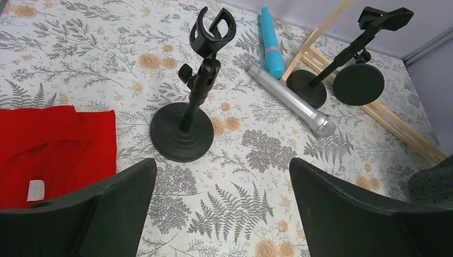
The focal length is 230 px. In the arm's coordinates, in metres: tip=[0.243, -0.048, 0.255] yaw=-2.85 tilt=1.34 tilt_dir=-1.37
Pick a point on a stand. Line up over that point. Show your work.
Stand: at (181, 130)
Going straight down, the gripper lands at: (171, 207)
Gap right in the image ≈ 0.002 m
Gap up in the image ≈ 0.123 m
Image right, in the arm's axes = (cos(yaw), sin(yaw)) = (cos(-2.85), sin(-2.85)) = (-0.958, -0.287)
Image up, in the arm's axes = (-sin(yaw), cos(yaw)) = (0.287, -0.958)
Move = gap right · image right + gap up · image up = 0.002 · (-0.958, -0.287) + 0.123 · (0.287, -0.958) = (0.033, -0.118) m
Target = tip + move = (0.243, -0.048) + (0.033, -0.118) = (0.276, -0.166) m
Distance to move = √(0.033² + (-0.118)²) = 0.123 m
Lined up already (within 0.02 m)? 0.123 ≥ 0.02, so no
